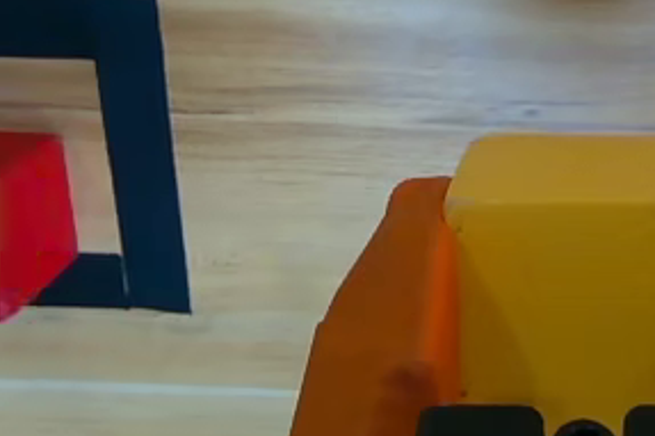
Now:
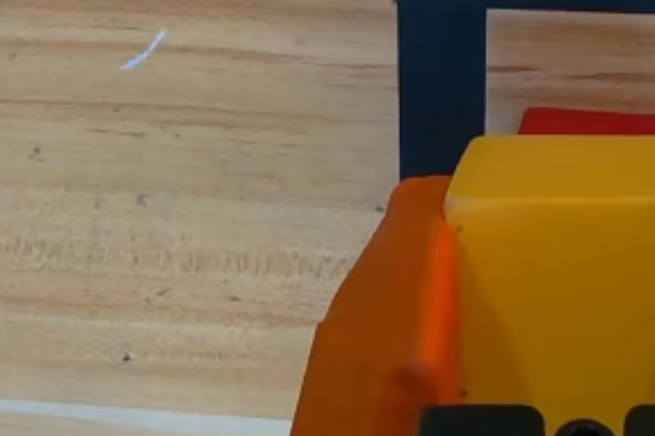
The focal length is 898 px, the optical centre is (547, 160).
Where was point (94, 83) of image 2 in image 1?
out of view
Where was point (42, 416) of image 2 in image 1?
out of view
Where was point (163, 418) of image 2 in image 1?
out of view
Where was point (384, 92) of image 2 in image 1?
out of view
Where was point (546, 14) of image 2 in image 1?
out of view
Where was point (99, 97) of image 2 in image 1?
out of view
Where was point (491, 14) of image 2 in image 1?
out of view
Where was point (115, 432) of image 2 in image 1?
out of view
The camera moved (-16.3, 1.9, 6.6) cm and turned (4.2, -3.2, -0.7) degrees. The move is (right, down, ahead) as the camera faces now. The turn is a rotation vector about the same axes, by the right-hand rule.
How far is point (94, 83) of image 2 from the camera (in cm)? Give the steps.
Match in image 1: out of view, so can't triangulate
Depth: about 20.8 cm
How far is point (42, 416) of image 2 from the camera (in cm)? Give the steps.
Match in image 1: out of view, so can't triangulate
Depth: about 23.6 cm
